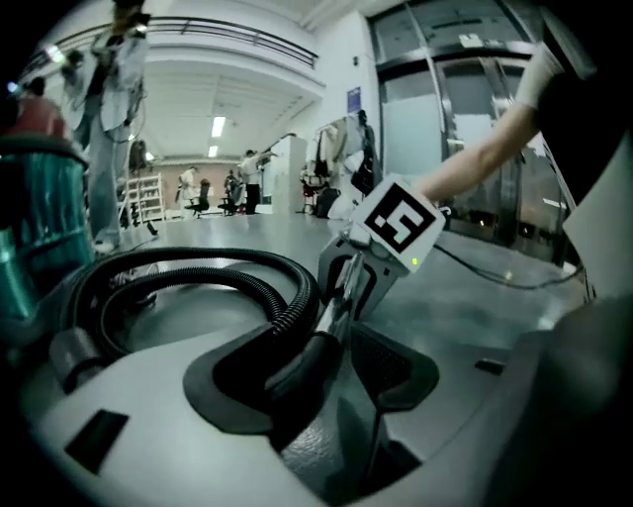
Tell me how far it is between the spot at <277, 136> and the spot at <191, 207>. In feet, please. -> 11.0
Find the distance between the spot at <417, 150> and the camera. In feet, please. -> 5.5
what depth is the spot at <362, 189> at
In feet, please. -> 5.9
